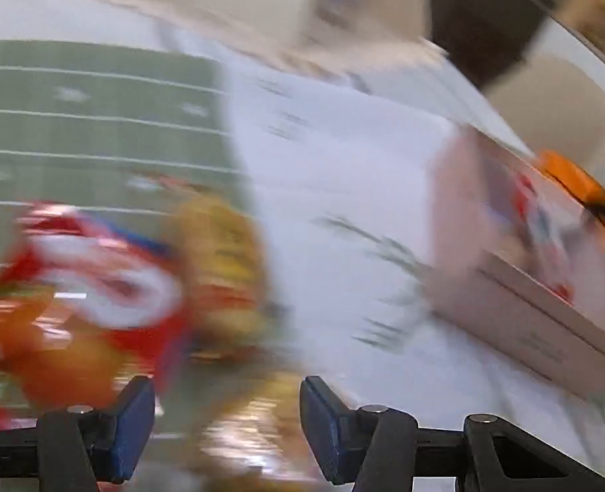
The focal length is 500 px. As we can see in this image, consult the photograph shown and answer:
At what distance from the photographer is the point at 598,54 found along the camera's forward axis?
3.917 ft

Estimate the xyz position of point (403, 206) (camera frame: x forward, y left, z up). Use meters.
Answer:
(0.429, -0.089, 0.035)

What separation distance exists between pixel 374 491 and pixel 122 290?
174 mm

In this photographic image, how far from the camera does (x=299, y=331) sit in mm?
288

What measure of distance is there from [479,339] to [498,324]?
0.022 meters

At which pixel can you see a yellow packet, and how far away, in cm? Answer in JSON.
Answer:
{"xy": [224, 268], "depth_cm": 24.5}

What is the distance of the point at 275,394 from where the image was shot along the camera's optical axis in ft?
0.703

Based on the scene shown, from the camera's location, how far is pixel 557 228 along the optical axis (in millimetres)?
497

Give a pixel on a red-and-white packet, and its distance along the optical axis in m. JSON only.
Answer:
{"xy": [539, 228], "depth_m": 0.423}

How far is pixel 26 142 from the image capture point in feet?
0.943

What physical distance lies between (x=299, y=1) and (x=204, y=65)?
183 millimetres

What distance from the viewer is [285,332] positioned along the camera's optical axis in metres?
0.283

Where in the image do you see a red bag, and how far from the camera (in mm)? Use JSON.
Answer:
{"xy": [65, 307], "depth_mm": 191}

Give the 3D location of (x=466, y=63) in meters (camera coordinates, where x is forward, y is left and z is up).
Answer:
(1.681, -0.621, 0.665)

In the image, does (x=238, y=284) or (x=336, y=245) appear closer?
(x=238, y=284)

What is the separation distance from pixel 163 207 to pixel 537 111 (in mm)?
1199

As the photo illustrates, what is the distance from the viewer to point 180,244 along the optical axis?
24.5 cm

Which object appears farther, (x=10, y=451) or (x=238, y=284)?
(x=238, y=284)

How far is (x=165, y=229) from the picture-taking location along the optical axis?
292 millimetres
